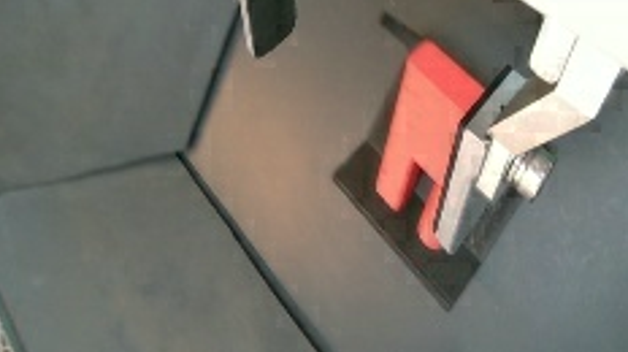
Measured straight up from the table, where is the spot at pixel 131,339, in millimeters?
93
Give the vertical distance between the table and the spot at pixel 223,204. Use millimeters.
0
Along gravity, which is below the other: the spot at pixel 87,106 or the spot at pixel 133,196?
spot at pixel 133,196
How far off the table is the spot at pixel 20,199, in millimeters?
106
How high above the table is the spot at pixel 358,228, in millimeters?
0
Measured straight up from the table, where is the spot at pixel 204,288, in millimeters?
41
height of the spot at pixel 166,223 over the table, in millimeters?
37
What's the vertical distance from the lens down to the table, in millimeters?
334
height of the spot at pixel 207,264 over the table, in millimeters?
31
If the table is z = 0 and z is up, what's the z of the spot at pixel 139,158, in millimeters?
34
